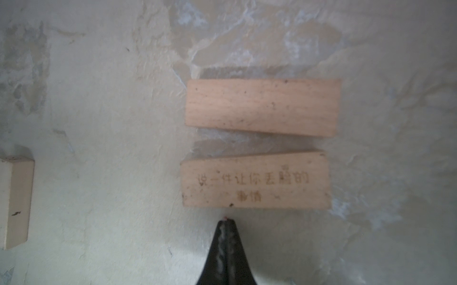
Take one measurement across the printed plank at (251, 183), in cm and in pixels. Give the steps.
True span ≈ 7.5 cm
Edges: (181, 188), (329, 179)
Span in the image = √((329 − 181)² + (188 − 179)²) = 148 px
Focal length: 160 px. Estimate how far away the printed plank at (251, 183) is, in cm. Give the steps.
Depth = focal length × true span / span in the image = 160 × 7.5 / 148 = 8.1 cm
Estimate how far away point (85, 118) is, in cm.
13.2
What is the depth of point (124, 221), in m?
0.122
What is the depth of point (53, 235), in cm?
14.4
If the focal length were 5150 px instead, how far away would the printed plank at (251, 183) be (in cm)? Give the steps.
Depth = focal length × true span / span in the image = 5150 × 7.5 / 148 = 261.0 cm
